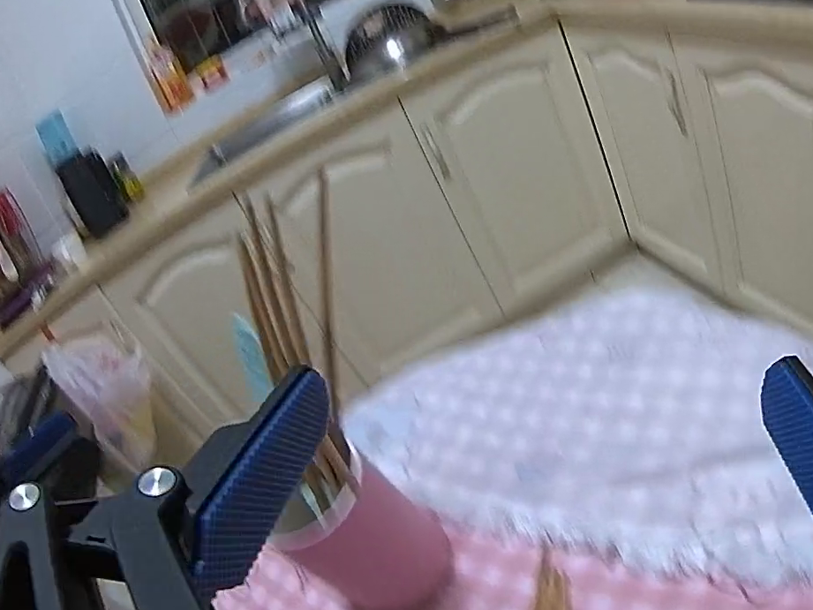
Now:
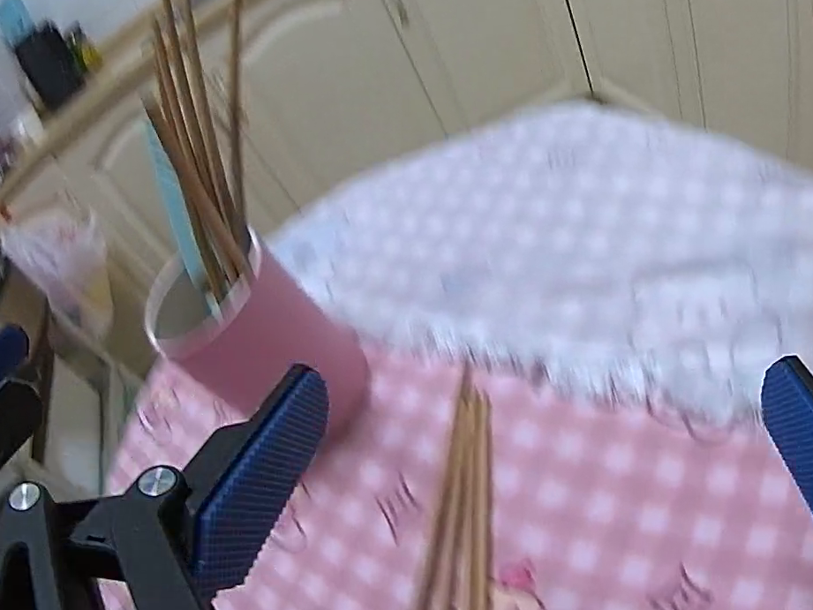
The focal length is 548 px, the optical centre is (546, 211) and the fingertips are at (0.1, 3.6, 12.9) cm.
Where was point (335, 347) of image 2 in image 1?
[417, 526]
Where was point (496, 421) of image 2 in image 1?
[575, 596]
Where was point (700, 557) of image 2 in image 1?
out of view
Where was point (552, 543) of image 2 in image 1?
out of view
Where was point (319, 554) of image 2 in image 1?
out of view
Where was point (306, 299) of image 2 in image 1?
[387, 483]
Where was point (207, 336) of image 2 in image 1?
[315, 538]
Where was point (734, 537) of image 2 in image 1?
out of view
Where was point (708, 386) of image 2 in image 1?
[760, 559]
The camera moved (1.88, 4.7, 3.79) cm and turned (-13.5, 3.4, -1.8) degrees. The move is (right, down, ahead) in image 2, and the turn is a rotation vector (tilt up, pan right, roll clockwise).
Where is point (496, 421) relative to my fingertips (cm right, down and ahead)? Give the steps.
In image 1: (575, 596)
Lens distortion: too large to triangulate
Depth ≈ 26.1 cm
Right of the camera ≈ -2.5 cm
Down from the camera ≈ 10.6 cm
Offset = (right, down, depth) - fingertips = (-2.5, 10.6, 26.1) - (0.1, 3.6, 12.9) = (-2.6, 7.0, 13.2) cm
If I closed now, would that point be between the fingertips? no
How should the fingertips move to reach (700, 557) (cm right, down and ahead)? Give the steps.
In image 1: out of view, so can't triangulate
Depth ≈ 18.7 cm
Right of the camera ≈ 6.4 cm
Down from the camera ≈ 14.4 cm
Offset = (right, down, depth) - fingertips = (6.4, 14.4, 18.7) - (0.1, 3.6, 12.9) = (6.3, 10.8, 5.8) cm
If I closed now, would that point be between the fingertips? no
